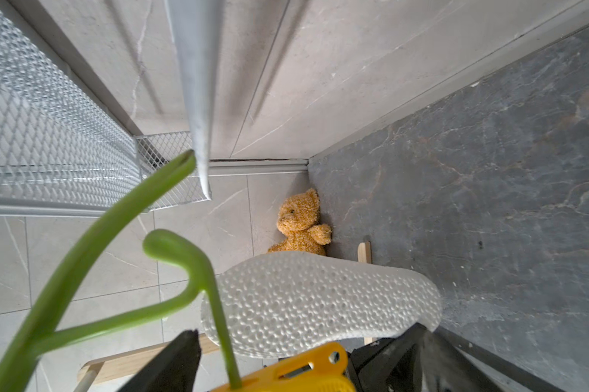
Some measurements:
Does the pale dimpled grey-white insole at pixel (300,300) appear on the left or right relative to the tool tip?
left
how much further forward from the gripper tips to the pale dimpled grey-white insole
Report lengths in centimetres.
9.1
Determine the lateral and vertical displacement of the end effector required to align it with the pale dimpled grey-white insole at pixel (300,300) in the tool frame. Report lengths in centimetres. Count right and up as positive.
(-1.2, -7.6)
